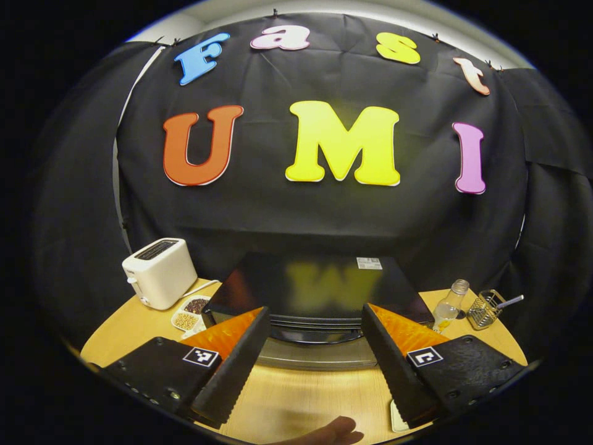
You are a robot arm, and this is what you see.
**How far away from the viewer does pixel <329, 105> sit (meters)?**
0.478

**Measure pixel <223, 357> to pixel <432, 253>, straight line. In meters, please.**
0.662

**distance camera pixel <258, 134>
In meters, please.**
0.512

